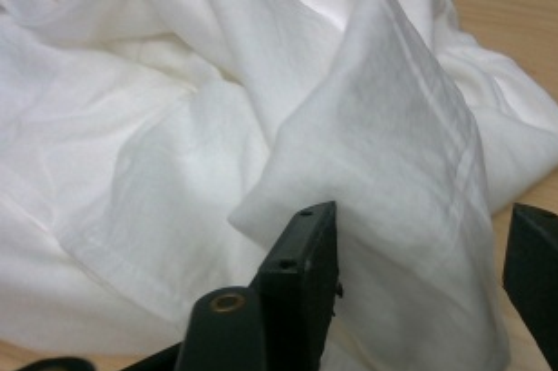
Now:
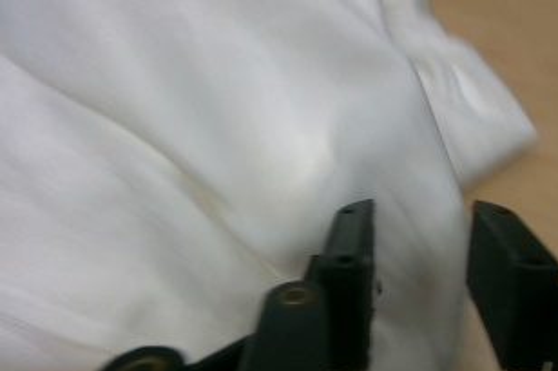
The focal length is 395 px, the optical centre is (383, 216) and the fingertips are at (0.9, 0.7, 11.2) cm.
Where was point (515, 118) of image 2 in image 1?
out of view
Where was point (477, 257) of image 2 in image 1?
[521, 263]
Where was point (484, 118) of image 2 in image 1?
[535, 128]
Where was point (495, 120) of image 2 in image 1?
[546, 130]
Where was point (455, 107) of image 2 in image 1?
[504, 117]
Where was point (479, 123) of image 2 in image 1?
[531, 133]
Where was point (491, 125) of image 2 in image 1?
[543, 135]
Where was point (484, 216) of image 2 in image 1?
[529, 220]
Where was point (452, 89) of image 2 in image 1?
[499, 100]
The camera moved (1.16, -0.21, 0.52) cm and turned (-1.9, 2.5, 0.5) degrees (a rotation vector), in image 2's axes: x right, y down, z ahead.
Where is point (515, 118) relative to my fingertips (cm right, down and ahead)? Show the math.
In image 1: out of view, so can't triangulate
Depth by eye: about 22.2 cm
Right of the camera = (x - centre x) * depth / focal length = (515 - 383) * 22.2 / 395 = 7.4 cm
Down from the camera = (y - centre y) * depth / focal length = (118 - 216) * 22.2 / 395 = -5.5 cm
Offset = (right, down, depth) - fingertips = (7.4, -5.5, 22.2) - (0.9, 0.7, 11.2) = (6.5, -6.2, 11.0) cm
If I closed now, would that point be between the fingertips? no
